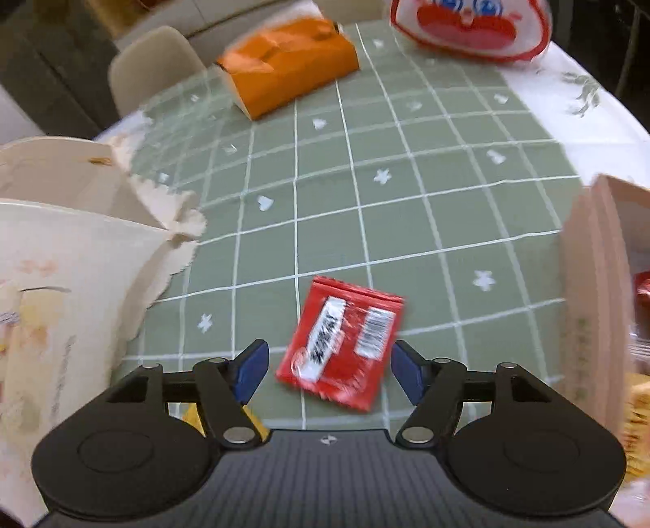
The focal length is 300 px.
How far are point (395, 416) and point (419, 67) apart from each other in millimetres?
374

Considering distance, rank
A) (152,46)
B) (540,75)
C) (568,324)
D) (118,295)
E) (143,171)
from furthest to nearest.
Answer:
(152,46) > (143,171) > (540,75) > (118,295) > (568,324)

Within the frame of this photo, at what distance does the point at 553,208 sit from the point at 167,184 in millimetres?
395

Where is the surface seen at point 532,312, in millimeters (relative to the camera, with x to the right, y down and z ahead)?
(130, 25, 162)

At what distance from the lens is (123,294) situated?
8.72 inches

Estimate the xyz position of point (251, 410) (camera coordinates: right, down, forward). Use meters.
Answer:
(-0.051, 0.090, 0.181)

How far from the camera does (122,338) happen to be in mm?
225

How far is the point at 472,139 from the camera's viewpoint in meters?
0.231

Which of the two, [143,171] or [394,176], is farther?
[143,171]

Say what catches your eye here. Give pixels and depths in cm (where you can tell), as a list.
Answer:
- cardboard box (597, 284)
- green checked tablecloth (406, 227): 21.1 cm
- red-and-white rabbit bag (471, 24)
- orange tissue box (288, 68): 28.0 cm
- red packet (341, 345): 17.9 cm

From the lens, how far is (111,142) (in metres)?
0.459

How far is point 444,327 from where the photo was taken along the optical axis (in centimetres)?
17.5

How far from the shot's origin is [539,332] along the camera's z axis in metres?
0.156

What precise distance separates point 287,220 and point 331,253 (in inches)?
1.97

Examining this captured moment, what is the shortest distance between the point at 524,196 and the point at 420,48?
0.936ft

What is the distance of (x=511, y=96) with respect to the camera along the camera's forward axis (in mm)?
247

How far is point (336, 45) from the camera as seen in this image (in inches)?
11.27

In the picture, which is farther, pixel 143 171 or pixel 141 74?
pixel 141 74
